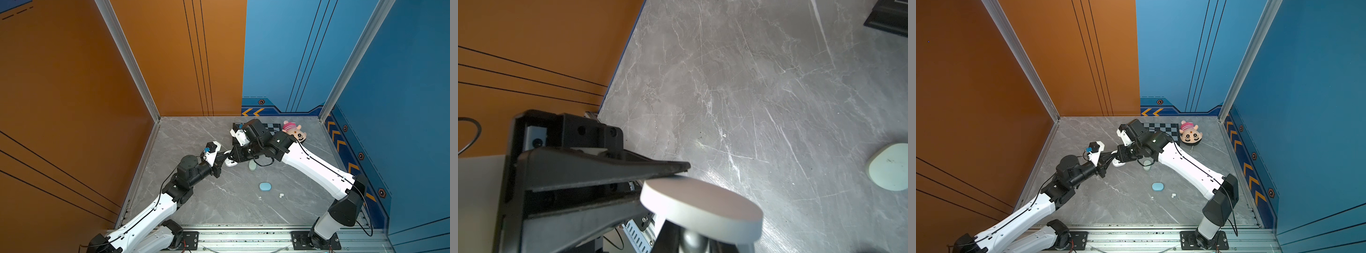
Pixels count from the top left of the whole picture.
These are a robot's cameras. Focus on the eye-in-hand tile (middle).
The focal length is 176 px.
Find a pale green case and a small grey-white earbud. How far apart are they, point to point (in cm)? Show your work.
Pale green case: pixel (898, 165), depth: about 21.0 cm
Small grey-white earbud: pixel (692, 244), depth: about 7.3 cm
Offset across the image: about 24.6 cm
Depth offset = 21.0 - 7.3 = 13.7 cm
Total distance = sqrt(offset across the image^2 + depth offset^2) = sqrt(24.6^2 + 13.7^2) = 28.2 cm
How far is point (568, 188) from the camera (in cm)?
8.9
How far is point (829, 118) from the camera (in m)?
0.270
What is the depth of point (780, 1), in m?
0.325
